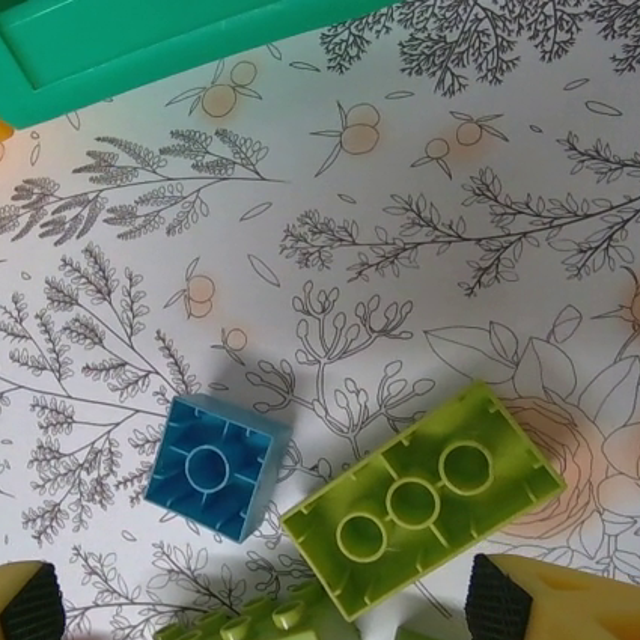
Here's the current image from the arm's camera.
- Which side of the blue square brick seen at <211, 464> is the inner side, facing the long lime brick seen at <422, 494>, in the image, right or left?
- Right
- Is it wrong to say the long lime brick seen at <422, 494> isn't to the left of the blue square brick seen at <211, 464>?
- No
